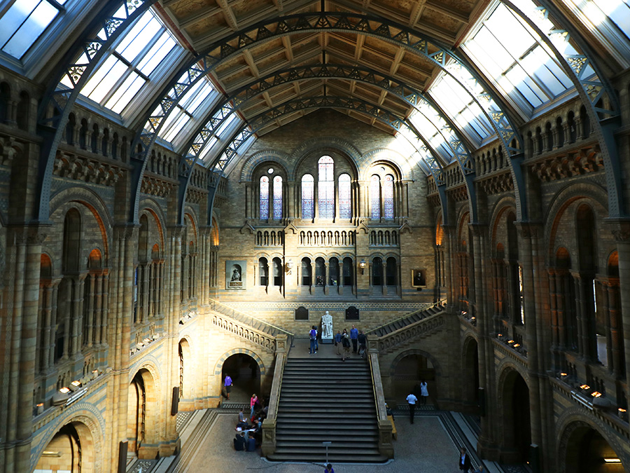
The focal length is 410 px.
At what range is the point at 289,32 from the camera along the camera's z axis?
16167 millimetres

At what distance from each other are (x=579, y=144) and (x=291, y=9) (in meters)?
11.7

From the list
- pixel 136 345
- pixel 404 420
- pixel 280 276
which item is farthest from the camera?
pixel 280 276

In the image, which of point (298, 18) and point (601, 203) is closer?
point (601, 203)

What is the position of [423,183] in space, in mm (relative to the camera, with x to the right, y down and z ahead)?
(8230, -3951, 30403)

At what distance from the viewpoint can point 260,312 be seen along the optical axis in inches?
1165

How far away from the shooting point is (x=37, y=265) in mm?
11232

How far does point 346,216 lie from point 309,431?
51.9 feet

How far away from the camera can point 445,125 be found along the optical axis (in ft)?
70.5

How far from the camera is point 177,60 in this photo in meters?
16.0

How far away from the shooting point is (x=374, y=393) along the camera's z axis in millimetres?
21519

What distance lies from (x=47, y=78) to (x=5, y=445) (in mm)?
9352

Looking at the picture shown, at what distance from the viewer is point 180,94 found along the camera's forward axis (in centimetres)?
1628

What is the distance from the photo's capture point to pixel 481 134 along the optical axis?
62.7 feet

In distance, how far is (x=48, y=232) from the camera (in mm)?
12511

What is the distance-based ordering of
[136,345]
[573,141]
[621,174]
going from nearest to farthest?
[621,174] < [573,141] < [136,345]

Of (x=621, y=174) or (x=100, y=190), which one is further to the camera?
(x=100, y=190)

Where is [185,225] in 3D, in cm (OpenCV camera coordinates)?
(-686, -60, 2219)

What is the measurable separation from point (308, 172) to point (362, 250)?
7174 mm

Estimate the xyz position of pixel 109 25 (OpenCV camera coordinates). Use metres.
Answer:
(-5.41, -5.58, 11.15)

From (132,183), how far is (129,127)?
2.15 meters

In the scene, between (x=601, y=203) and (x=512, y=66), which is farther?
(x=512, y=66)

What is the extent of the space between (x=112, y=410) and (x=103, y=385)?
45.2 inches
